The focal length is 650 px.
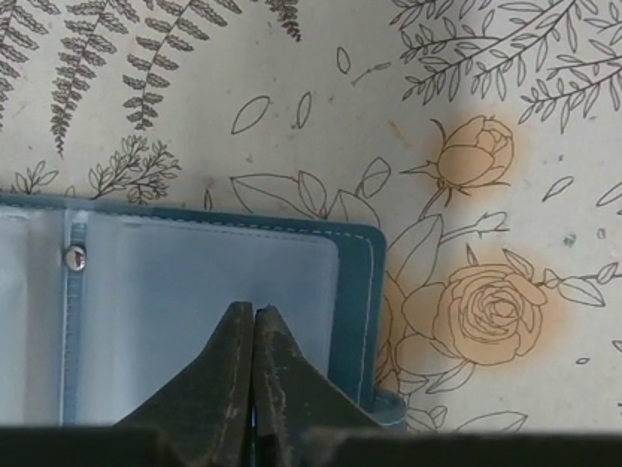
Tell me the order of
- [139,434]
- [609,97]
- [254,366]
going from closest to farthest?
[139,434] → [254,366] → [609,97]

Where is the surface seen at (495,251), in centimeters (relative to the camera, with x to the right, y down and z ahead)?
(4.5, 0.4, 16.3)

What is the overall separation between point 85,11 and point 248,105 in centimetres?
4.8

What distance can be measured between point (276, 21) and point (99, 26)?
0.045 meters

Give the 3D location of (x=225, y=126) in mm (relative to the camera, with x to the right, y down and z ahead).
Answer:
(-22, -27, 162)

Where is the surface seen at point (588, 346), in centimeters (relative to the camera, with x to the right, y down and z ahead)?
(6.8, 2.8, 16.5)

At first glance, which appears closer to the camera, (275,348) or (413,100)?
(275,348)

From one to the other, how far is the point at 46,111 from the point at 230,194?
0.053 meters

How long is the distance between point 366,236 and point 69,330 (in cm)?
8.0

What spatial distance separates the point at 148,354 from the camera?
0.162 m

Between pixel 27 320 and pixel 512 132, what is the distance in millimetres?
130

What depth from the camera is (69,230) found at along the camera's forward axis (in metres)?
0.162

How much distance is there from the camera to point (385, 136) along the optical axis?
0.161 m

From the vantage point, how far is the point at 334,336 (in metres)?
0.162

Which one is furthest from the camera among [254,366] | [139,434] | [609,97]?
[609,97]

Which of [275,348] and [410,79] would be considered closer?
[275,348]

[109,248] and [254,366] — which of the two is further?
[109,248]

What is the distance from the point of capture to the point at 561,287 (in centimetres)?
16.4

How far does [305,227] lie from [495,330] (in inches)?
2.14

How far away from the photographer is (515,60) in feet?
0.520

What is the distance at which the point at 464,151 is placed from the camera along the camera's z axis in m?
0.161

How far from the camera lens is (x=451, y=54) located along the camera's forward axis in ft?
0.520

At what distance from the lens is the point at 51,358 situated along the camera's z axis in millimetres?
163
